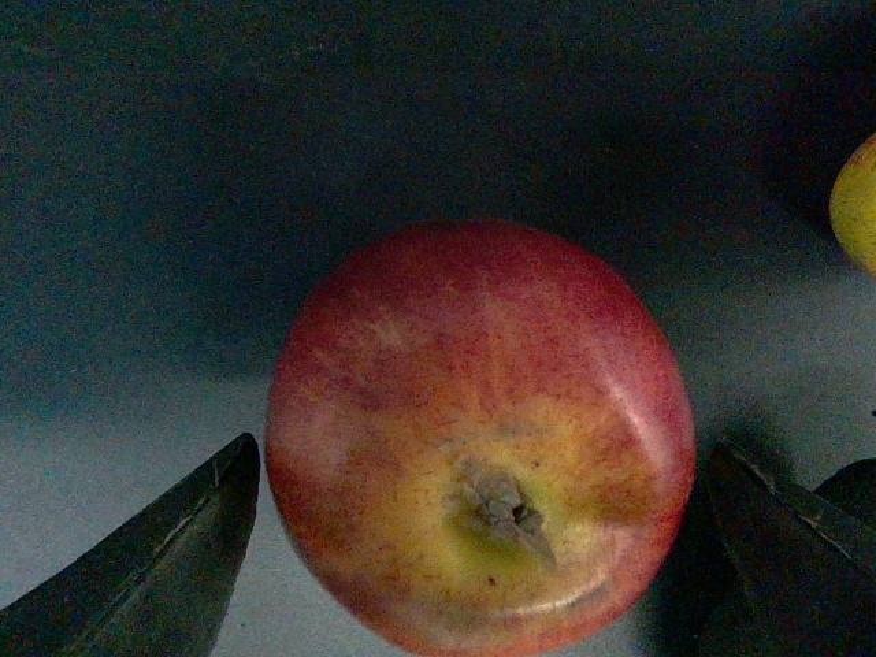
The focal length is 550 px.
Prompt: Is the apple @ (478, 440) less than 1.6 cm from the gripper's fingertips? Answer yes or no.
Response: no

